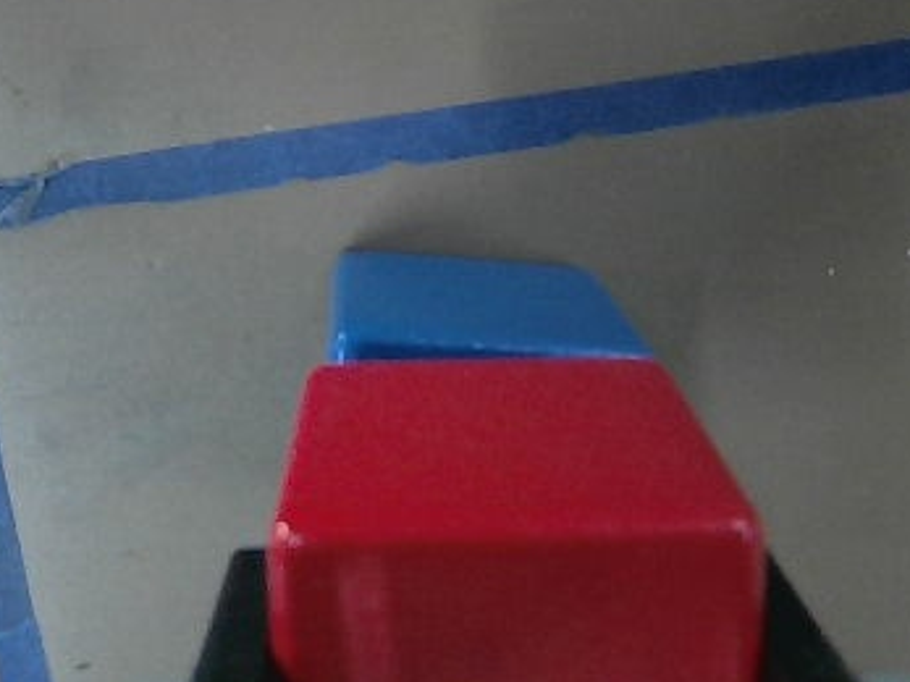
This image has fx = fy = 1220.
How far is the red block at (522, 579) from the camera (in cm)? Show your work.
Real size ≈ 5.1 cm
Endpoints: (271, 579), (761, 579)
Apparent size = 761 − 271 = 490 px
Depth = focal length × real size / apparent size = 1220 × 5.1 / 490 = 12.7 cm
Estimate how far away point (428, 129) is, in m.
0.224
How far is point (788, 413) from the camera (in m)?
0.237
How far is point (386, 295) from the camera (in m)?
0.202
